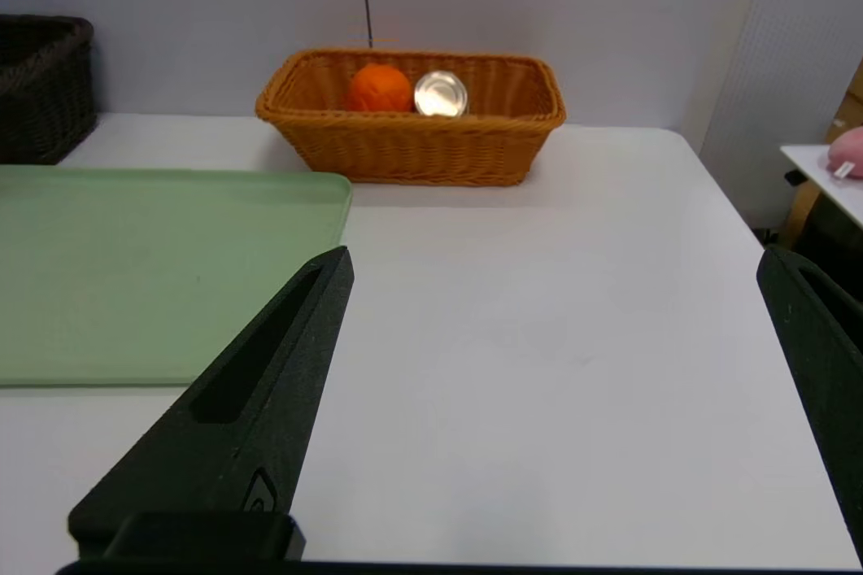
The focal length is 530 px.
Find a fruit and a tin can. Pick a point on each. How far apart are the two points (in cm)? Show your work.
Fruit: at (378, 89), depth ≈ 55.9 cm
Tin can: at (440, 92), depth ≈ 58.6 cm
Offset in the image plane ≈ 6.3 cm
Depth offset = 58.6 - 55.9 = 2.7 cm
Total distance = sqrt(offset in the image plane^2 + depth offset^2) = sqrt(6.3^2 + 2.7^2) = 6.9 cm
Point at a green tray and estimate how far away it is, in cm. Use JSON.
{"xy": [140, 259], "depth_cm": 42.5}
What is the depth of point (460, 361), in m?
0.371
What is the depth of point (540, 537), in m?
0.284
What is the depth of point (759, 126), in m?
1.497
